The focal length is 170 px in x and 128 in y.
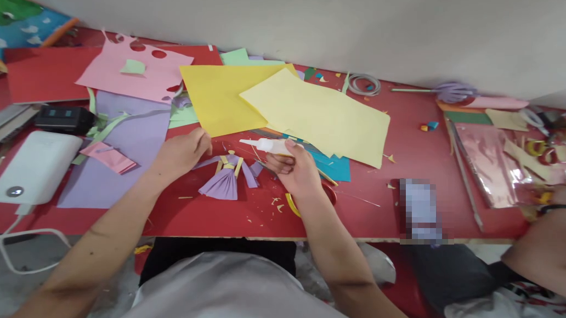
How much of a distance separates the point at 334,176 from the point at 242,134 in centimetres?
23.6

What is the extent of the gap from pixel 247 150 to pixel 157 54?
1.113 ft

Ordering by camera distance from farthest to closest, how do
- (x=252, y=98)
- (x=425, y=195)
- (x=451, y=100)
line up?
(x=451, y=100)
(x=425, y=195)
(x=252, y=98)

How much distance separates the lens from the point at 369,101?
1.770 ft

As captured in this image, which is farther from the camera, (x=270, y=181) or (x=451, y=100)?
(x=451, y=100)

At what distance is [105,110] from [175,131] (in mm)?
141

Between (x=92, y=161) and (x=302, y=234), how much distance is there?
42.2 centimetres

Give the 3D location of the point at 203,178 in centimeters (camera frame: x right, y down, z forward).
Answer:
(-15.0, 5.1, 30.5)

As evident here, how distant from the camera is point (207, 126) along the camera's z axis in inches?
12.68

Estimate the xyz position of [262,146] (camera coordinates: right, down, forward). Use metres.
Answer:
(-0.031, -0.024, 0.259)

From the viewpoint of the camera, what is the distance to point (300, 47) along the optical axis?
423mm

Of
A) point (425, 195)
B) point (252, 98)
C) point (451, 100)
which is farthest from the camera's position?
point (451, 100)

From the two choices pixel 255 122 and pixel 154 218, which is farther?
pixel 255 122

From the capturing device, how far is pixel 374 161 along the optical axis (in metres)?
0.475

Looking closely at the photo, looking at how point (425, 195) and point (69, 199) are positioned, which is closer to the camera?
point (69, 199)

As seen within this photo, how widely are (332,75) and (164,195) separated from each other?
574 millimetres

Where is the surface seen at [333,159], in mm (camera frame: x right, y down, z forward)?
(107, 1, 432)

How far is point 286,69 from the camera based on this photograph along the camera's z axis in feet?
1.455

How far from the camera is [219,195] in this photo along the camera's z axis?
0.914ft

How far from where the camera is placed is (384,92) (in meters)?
0.571

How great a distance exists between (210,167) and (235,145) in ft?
0.259

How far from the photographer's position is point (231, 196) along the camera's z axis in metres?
0.289

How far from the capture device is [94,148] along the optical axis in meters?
0.230
